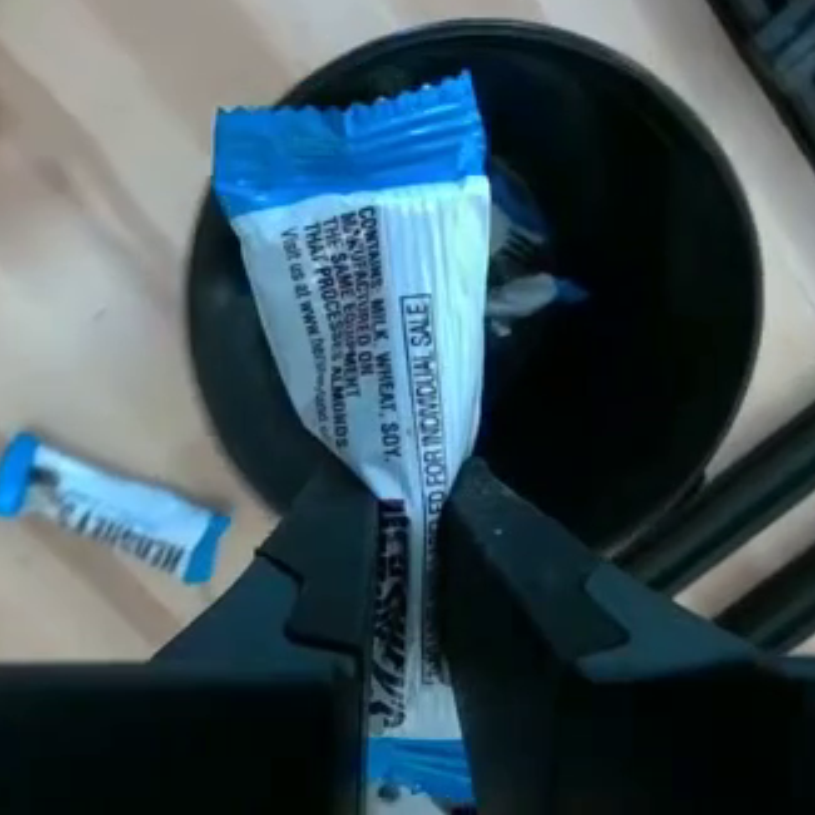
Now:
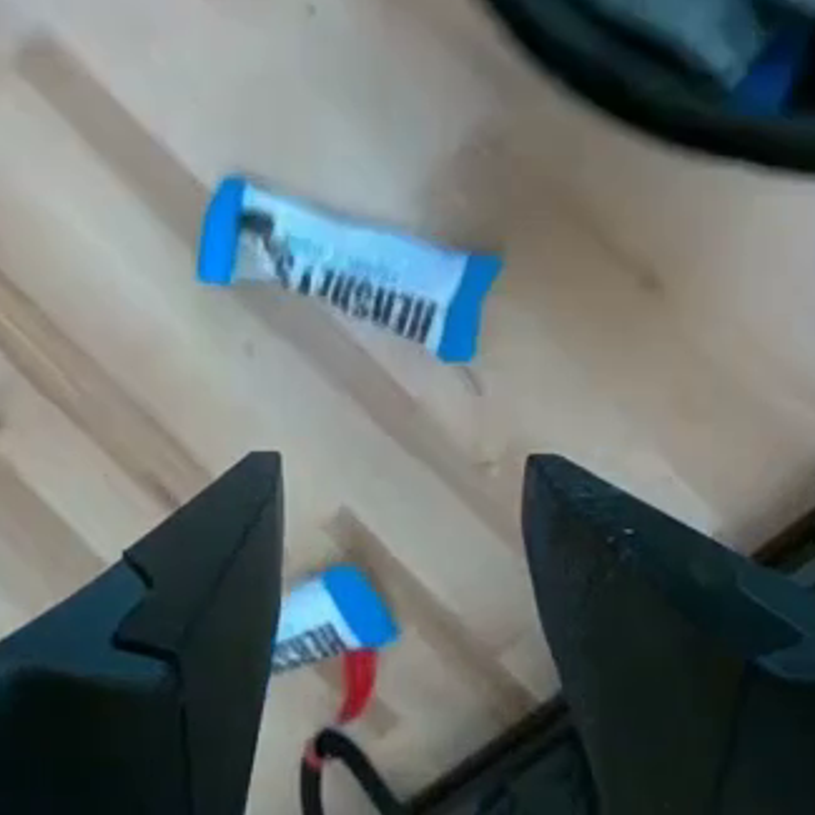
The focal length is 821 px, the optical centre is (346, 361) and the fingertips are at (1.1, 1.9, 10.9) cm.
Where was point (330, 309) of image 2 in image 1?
[100, 543]
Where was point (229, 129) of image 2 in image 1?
[24, 388]
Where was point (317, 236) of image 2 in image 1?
[94, 492]
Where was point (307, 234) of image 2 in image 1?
[86, 490]
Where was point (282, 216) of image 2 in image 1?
[66, 474]
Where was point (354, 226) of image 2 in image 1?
[124, 482]
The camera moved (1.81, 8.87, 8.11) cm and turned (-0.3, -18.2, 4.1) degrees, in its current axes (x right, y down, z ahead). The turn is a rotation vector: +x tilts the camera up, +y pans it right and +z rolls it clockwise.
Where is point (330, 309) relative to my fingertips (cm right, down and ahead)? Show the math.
In image 1: (100, 543)
Lens distortion: small
Without the rotation = (100, 543) rotated by (0.3, 18.2, -4.1) degrees = (380, 539)
Parallax in y = 539 - 309 = 230 px
Pixels from centre = 539 - 361 = 178 px
Depth = (focal length * move down - pixels from centre * move ahead) / parallax = (821 * 8.87 - 178 * 8.11) / 230 = (7282.27 - 1443.58) / 230 = 5838.69 / 230 = 25.4 cm
Right of the camera = (x - centre x) * depth / focal length = (330 - 346) * 25.4 / 821 = -0.5 cm
Down from the camera = (y - centre y) * depth / focal length = (309 - 361) * 25.4 / 821 = -1.6 cm
From the fingertips = (right, down, depth) - fingertips = (-0.5, -1.6, 25.4) - (1.1, 1.9, 10.9) = (-1.6, -3.5, 14.5) cm
Would the fingertips close on that exact spot? no
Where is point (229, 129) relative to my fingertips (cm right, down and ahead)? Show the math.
In image 1: (24, 388)
Lens distortion: small
Without the rotation = (24, 388) rotated by (0.3, 18.2, -4.1) degrees = (302, 394)
Parallax in y = 394 - 129 = 265 px
Pixels from centre = 394 - 361 = 33 px
Depth = (focal length * move down - pixels from centre * move ahead) / parallax = (821 * 8.87 - 33 * 8.11) / 265 = (7282.27 - 267.63) / 265 = 7014.64 / 265 = 26.5 cm
Right of the camera = (x - centre x) * depth / focal length = (229 - 346) * 26.5 / 821 = -3.8 cm
Down from the camera = (y - centre y) * depth / focal length = (129 - 361) * 26.5 / 821 = -7.5 cm
From the fingertips = (right, down, depth) - fingertips = (-3.8, -7.5, 26.5) - (1.1, 1.9, 10.9) = (-4.9, -9.4, 15.6) cm
Would the fingertips close on that exact spot? no
